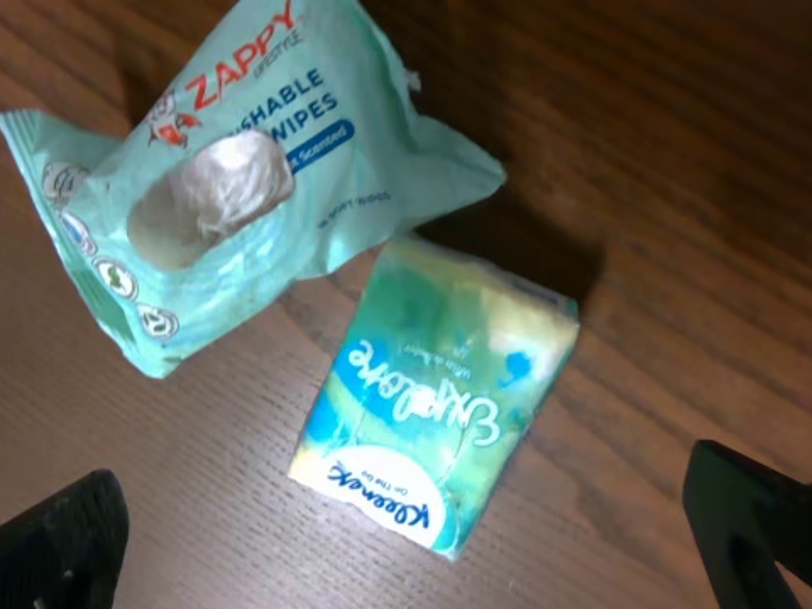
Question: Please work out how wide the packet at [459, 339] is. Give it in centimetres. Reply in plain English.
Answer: In reality, the packet at [459, 339] is 4.9cm wide.

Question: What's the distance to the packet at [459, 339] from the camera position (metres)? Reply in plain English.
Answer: The packet at [459, 339] appears at a camera distance of 0.131m.

